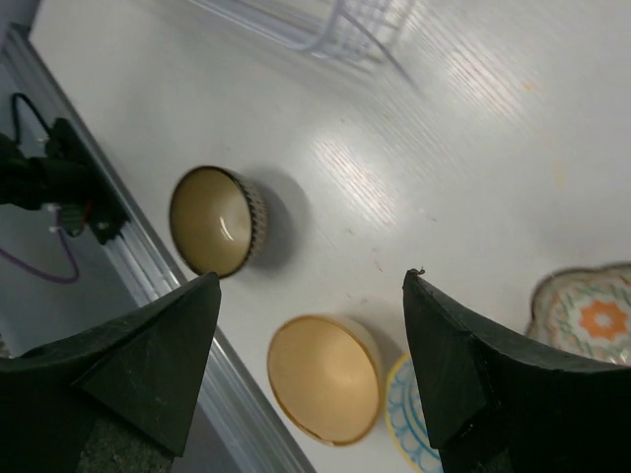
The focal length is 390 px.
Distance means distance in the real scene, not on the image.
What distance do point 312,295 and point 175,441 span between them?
29.5 centimetres

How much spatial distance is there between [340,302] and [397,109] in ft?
0.611

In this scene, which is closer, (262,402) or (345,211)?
(345,211)

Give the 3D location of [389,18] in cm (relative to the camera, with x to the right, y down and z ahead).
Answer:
(5.7, -18.3, 32.6)

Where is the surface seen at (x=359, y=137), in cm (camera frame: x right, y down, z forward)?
(3.3, -8.8, 35.2)

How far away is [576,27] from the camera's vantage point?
26.5 centimetres

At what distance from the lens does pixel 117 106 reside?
0.514 m

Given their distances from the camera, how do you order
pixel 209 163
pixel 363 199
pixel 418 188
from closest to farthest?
pixel 418 188 → pixel 363 199 → pixel 209 163

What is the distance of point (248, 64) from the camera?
402 mm

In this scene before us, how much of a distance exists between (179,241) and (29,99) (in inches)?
17.24

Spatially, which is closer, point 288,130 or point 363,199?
point 363,199

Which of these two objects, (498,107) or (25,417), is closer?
(25,417)

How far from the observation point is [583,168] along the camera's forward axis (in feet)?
0.893

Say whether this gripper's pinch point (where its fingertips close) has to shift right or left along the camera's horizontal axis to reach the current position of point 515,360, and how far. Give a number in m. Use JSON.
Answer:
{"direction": "right", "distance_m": 0.039}

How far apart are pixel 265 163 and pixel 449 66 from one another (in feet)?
0.647

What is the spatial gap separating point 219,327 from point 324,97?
0.968 feet

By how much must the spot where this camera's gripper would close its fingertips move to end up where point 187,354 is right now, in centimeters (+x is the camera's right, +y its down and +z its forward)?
(-3.5, 1.7, -3.4)

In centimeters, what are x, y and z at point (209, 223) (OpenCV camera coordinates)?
(-12.5, -1.3, 42.7)

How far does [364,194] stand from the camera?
357 millimetres

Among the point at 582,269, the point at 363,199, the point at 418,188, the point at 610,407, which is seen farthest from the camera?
the point at 363,199

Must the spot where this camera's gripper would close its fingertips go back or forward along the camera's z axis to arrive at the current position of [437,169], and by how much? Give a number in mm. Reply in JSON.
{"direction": "forward", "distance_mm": 173}

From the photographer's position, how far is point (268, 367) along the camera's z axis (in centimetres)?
35.6

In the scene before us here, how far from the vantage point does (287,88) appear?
38.3 centimetres

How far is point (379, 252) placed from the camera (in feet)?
1.171

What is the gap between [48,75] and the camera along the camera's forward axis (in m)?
0.583

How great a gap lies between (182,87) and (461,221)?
34.8 cm

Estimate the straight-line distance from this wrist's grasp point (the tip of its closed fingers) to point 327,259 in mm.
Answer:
235
